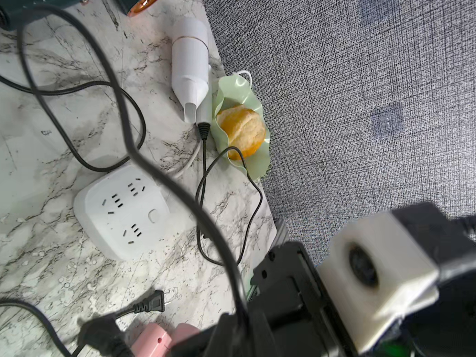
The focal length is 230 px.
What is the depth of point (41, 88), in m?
0.246
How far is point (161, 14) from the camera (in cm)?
41.5
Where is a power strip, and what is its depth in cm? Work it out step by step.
Position in the image: (122, 210)
Edge pixels: (102, 176), (148, 250)
Size in pixels = sqrt((148 - 102)^2 + (250 - 176)^2) = 87 px
Actual size ≈ 10.2 cm
Distance from the camera = focal length * actual size / size in pixels = 230 * 10.2 / 87 = 27.0 cm
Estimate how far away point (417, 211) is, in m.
0.095
